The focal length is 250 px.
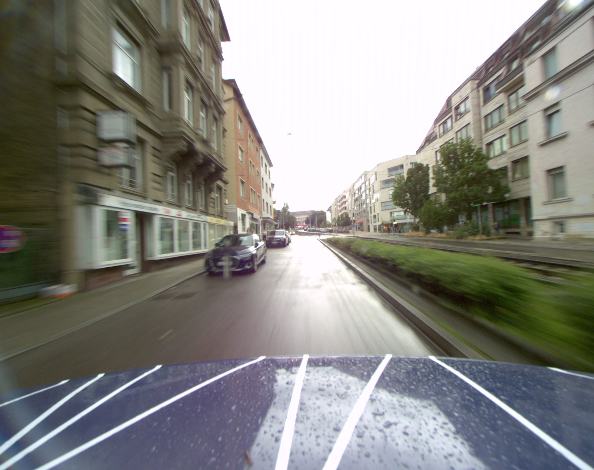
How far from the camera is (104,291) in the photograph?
7077 millimetres

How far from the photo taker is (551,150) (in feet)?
52.9

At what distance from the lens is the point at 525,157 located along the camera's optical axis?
21002mm

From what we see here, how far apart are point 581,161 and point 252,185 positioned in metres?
26.3

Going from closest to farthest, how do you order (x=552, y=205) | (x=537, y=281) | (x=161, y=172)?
(x=537, y=281) → (x=161, y=172) → (x=552, y=205)

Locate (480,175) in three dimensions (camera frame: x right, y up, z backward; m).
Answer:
(17.06, 5.48, -21.93)

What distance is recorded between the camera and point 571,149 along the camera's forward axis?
48.9 ft

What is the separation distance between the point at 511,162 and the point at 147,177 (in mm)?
29429

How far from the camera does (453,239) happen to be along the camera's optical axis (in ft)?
83.3

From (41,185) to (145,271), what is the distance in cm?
370

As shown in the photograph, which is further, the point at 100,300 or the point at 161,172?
the point at 161,172

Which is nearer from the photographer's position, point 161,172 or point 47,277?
point 47,277

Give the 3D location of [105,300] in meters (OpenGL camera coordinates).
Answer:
(-4.74, -1.62, -6.31)

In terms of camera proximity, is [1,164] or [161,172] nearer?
[1,164]

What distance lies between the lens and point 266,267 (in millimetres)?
11244

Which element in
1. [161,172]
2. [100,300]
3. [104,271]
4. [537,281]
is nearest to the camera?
[100,300]

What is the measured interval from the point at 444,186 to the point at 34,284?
2905 cm

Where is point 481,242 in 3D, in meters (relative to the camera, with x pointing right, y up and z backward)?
(16.34, -0.67, -20.99)

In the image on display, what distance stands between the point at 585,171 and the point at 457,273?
61.1 ft

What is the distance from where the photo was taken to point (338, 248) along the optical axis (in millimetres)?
17053

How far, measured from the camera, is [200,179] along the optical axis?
523 inches

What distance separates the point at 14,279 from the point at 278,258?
32.2 feet

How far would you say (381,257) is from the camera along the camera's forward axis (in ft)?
22.9
